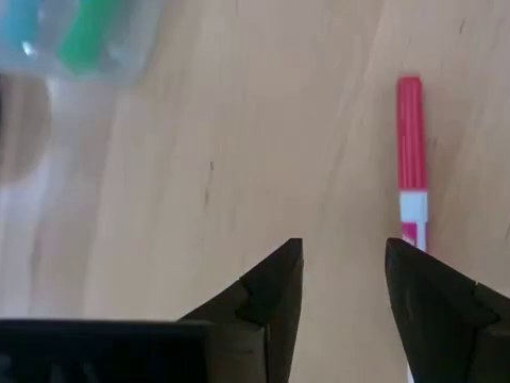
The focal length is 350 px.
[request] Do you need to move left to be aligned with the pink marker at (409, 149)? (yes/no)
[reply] No.
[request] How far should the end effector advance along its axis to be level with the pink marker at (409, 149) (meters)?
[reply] 0.043 meters more.
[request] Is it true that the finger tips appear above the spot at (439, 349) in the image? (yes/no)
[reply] Yes.
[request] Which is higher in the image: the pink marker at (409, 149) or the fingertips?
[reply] The pink marker at (409, 149) is higher in the image.
